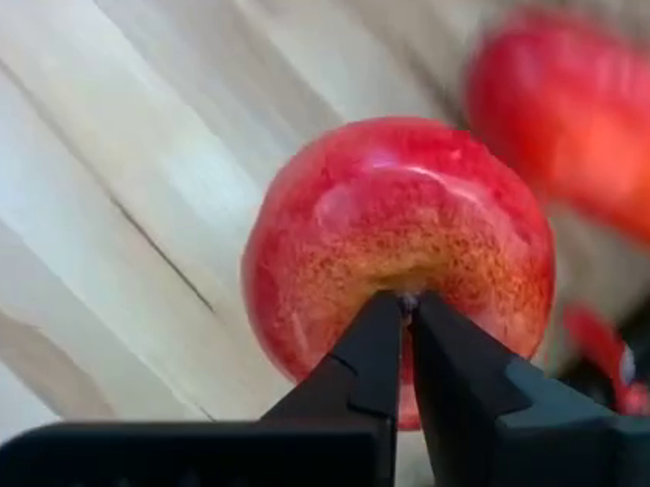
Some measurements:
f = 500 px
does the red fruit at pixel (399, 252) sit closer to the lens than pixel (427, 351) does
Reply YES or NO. NO
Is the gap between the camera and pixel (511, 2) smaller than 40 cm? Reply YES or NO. YES
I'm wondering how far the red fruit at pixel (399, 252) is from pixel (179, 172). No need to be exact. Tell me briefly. approx 16 cm
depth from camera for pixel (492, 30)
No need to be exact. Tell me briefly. Estimated at 22 cm.
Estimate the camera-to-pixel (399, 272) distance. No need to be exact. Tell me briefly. Pixel (399, 272) sits about 11 cm away.
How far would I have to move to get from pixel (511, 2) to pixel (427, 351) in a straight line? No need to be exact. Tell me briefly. Around 19 cm, point to point.
